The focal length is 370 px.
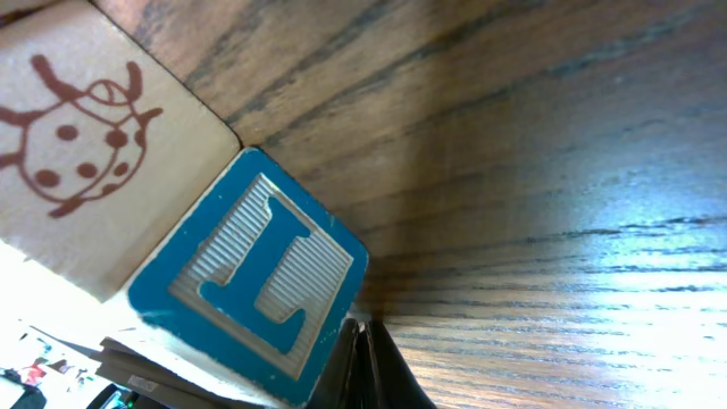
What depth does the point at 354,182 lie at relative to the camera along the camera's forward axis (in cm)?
6.1

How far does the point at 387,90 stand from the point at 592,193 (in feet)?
0.093

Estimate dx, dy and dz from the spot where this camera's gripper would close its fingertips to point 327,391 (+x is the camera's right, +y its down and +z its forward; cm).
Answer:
(-0.5, -0.4, -3.6)

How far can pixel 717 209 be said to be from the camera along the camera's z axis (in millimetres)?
41

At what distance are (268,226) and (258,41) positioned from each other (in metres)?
0.028

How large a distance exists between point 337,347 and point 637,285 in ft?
0.174

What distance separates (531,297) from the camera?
66mm

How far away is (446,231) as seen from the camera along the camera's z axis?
0.202 feet

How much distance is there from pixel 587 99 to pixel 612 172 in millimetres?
10

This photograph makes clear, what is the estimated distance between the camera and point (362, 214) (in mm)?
67

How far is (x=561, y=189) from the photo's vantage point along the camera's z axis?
46mm

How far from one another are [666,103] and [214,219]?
5.7 cm

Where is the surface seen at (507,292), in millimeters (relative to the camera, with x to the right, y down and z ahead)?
(27, 17, 68)

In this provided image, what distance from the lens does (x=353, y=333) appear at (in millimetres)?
82

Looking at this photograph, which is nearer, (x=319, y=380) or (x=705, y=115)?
(x=705, y=115)

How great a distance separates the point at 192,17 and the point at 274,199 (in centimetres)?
2.8

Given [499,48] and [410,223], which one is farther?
[410,223]

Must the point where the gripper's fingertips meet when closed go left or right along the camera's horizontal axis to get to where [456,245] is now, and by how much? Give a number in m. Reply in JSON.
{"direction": "right", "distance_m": 0.017}

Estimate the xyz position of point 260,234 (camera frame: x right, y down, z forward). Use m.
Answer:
(-0.016, 0.005, 0.060)

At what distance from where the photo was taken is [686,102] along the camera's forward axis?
0.110 ft

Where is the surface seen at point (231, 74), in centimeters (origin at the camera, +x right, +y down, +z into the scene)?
(-1.9, -1.8, 5.3)

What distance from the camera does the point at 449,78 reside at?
0.042 meters

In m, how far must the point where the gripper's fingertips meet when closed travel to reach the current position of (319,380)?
0.033
